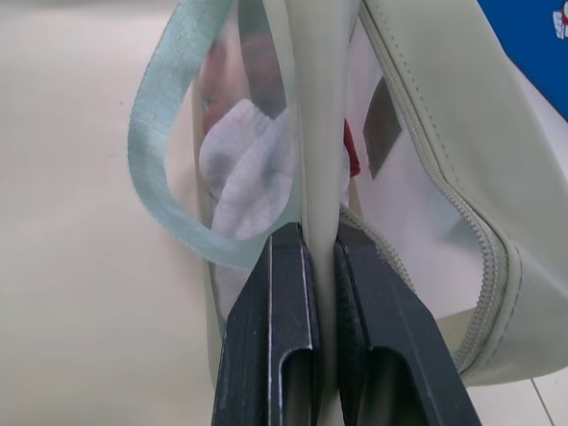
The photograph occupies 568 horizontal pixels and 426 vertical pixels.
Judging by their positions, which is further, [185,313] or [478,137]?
[185,313]

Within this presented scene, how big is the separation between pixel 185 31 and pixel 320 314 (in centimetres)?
13.0

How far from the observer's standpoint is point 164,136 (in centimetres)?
16.9

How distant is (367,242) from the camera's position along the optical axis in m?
0.076

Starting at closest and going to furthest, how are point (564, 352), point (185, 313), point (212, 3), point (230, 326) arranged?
1. point (230, 326)
2. point (564, 352)
3. point (212, 3)
4. point (185, 313)

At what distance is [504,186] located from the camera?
99mm

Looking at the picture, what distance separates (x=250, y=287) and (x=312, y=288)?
0.011 meters

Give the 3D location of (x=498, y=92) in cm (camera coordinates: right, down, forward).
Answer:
(5.9, -3.3, 10.5)

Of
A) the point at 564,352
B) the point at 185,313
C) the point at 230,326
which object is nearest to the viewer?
the point at 230,326

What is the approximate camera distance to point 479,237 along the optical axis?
9.1cm

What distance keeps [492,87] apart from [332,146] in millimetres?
56

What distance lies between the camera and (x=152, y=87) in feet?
0.513

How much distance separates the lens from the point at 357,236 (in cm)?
7.8

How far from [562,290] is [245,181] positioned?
0.119 meters

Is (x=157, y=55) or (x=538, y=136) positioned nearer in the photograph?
(x=538, y=136)

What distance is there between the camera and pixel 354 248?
7.4 cm

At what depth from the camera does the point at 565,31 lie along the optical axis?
38.7 cm

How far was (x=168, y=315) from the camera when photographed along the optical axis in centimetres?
19.6

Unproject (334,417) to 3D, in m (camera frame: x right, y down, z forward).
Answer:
(0.010, 0.038, 0.071)

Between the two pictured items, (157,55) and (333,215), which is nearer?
(333,215)

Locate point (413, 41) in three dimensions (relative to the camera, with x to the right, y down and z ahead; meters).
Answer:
(0.037, -0.049, 0.108)

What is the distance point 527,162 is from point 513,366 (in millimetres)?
51

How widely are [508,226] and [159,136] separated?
0.453 ft
